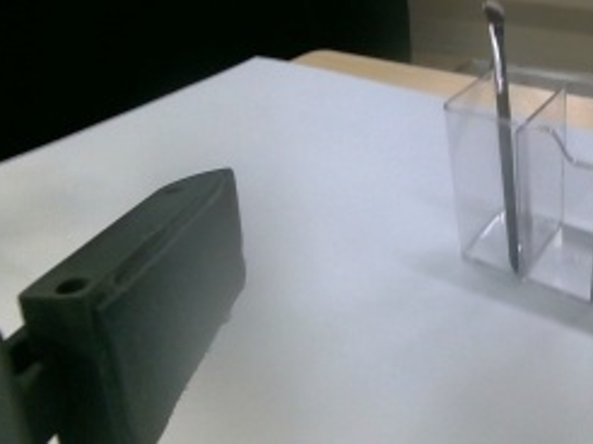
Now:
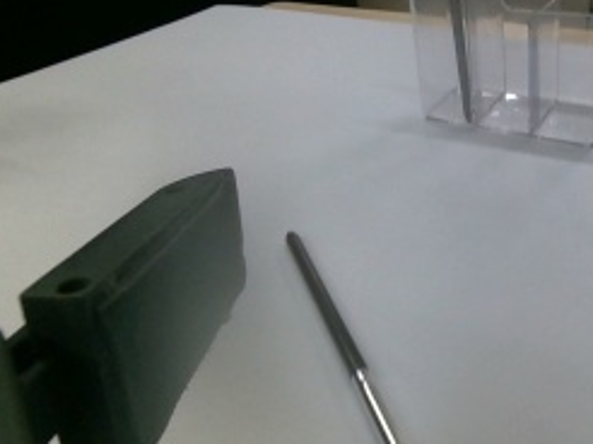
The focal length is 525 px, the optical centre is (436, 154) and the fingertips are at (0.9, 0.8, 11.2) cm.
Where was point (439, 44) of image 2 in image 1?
[482, 162]
